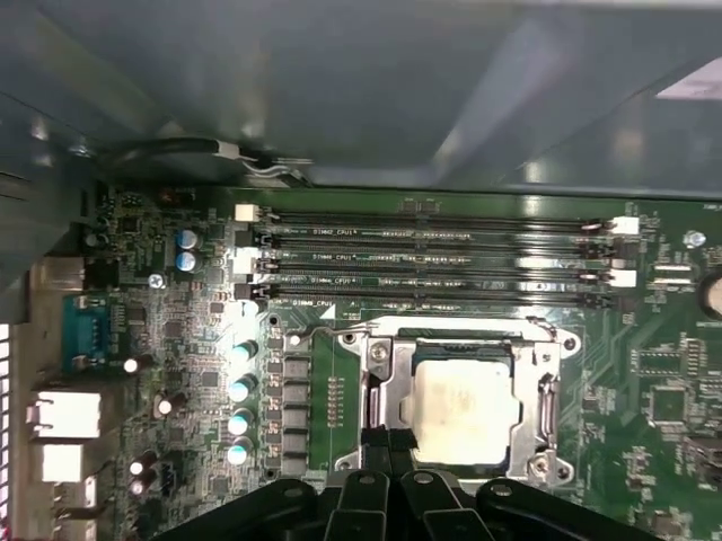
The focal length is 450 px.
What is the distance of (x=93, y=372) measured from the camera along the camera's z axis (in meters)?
0.182

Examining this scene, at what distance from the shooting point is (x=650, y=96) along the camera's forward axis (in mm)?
89

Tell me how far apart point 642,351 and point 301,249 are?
154mm

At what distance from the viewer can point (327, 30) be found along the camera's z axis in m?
0.075

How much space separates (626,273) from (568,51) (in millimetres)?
128

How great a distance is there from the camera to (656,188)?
0.181 metres

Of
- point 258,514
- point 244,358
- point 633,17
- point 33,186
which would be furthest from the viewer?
point 244,358

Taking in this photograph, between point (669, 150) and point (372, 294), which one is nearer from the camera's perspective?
point (669, 150)

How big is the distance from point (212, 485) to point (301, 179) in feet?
0.451

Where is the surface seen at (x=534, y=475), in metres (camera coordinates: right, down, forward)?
(0.074, 0.085, 0.188)

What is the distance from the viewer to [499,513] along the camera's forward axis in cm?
10.3

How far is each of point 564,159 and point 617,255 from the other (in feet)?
0.198

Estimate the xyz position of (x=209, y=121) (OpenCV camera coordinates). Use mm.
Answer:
(-42, -43, 123)

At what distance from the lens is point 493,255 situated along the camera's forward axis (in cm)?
18.9

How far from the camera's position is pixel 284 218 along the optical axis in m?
0.187

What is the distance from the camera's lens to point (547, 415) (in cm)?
18.7

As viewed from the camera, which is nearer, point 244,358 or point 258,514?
point 258,514

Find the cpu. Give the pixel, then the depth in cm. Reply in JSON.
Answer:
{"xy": [461, 411], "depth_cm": 18.4}
